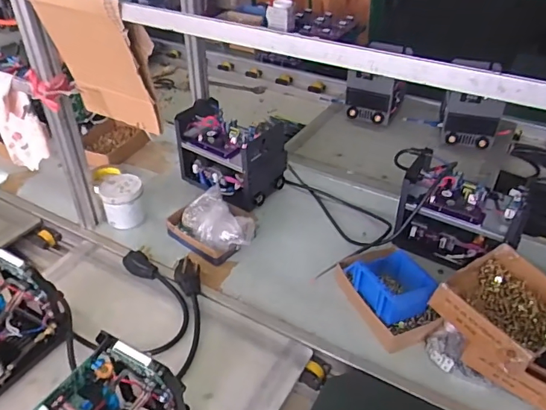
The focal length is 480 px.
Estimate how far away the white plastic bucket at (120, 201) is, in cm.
112.9
